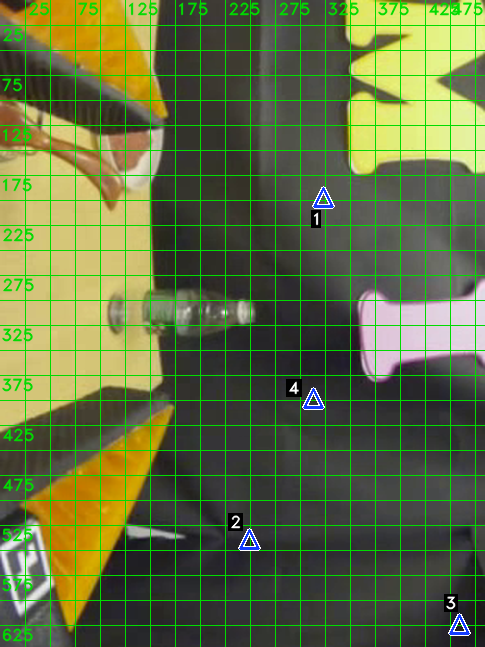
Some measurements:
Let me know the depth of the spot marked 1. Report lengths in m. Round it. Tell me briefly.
The spot marked 1 is at a depth of 0.89 m.

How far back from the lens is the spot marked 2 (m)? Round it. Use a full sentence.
From the viewpoint of this photo, the spot marked 2 is 1.02 m away.

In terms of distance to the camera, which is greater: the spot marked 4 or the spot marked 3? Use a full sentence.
Between the spot marked 4 and the spot marked 3, the one lying at greater depth is the spot marked 4.

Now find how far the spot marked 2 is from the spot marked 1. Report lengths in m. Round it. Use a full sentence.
A string stretched from the spot marked 1 to the spot marked 2 would measure 0.69 m.

